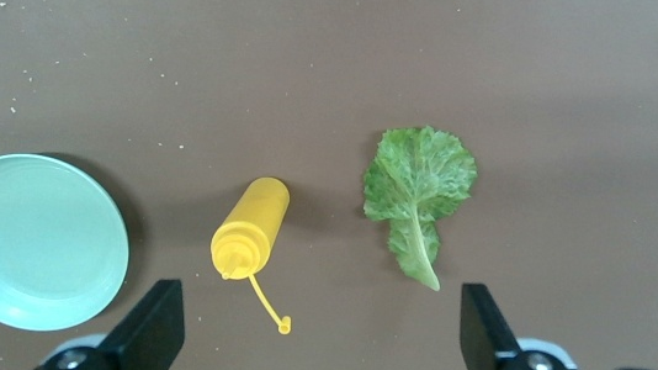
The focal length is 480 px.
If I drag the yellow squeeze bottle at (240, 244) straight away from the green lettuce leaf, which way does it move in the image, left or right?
Left.
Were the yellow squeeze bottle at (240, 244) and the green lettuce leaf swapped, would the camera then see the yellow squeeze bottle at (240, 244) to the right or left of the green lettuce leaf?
Right.
